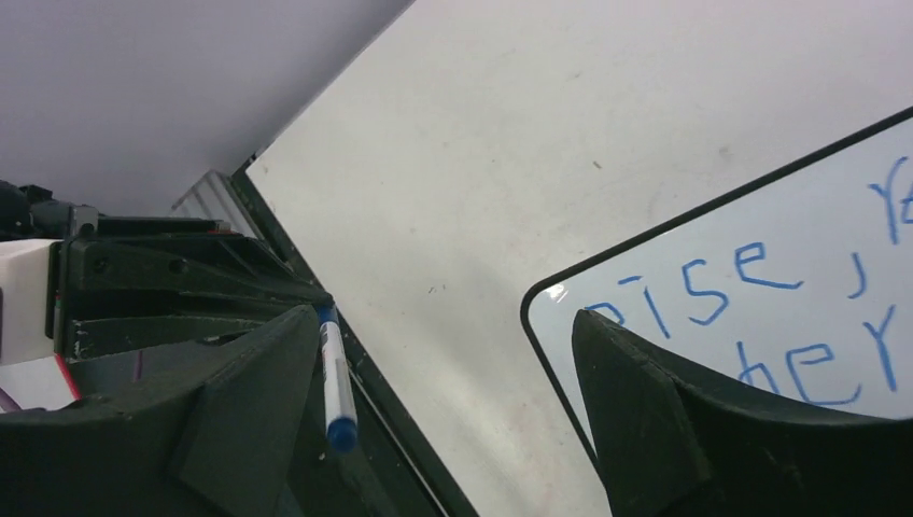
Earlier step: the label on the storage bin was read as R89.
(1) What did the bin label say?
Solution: The bin label said R89.
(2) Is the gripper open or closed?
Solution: Closed on a marker.
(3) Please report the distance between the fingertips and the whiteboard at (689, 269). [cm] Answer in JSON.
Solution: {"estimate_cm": 23.4}
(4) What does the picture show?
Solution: A wrist or gripper camera view shows a whiteboard with blue handwriting on a pale surface, with a white and blue marker held in a black gripper at the left.
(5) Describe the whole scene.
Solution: A whiteboard with a black border and blue handwritten letters lies on a pale, slightly marked surface at the right. At the left, black gripper fingers hold a white marker with a blue end near the dark edge of the surface. Two large dark shapes fill the bottom corners of the view.
